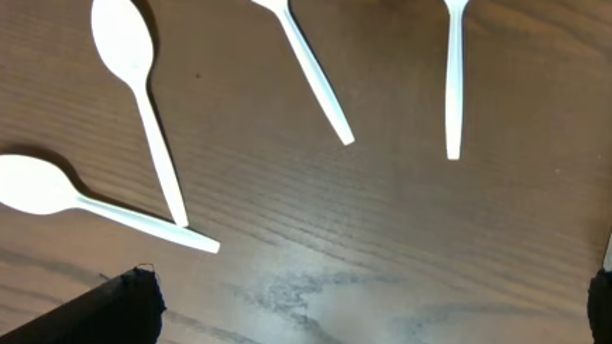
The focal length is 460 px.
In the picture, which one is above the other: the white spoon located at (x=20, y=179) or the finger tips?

the white spoon located at (x=20, y=179)

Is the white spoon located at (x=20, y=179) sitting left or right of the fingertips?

left

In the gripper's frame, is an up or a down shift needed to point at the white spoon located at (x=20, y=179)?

down

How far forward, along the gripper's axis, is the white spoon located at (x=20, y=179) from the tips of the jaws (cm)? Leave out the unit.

19

